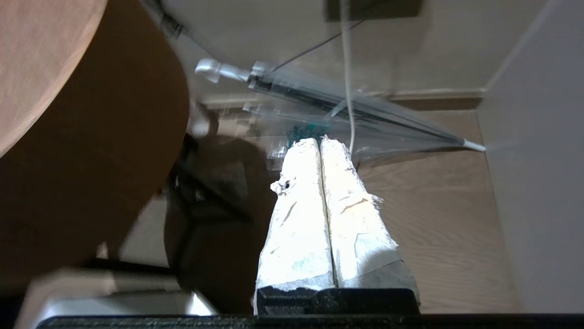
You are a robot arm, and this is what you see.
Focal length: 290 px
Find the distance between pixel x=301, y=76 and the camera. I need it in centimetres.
Measured from the camera, pixel x=301, y=76 is 67.3 centimeters away.
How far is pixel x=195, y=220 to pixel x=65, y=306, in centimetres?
The distance of pixel x=195, y=220 from pixel x=65, y=306 is about 32.0 centimeters.
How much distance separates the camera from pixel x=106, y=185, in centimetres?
From the lens, pixel x=106, y=185 is about 27.2 centimeters away.
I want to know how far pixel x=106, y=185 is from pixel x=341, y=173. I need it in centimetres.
In the real scene, pixel x=106, y=185 and pixel x=341, y=173 are separated by 25.7 centimeters, point to point.
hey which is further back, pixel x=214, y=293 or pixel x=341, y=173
Checking pixel x=214, y=293 against pixel x=341, y=173, the farther from the camera turns out to be pixel x=214, y=293.
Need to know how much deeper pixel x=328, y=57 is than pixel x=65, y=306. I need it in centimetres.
Taking pixel x=65, y=306 as the reference, pixel x=328, y=57 is farther away by 16.8 centimeters.
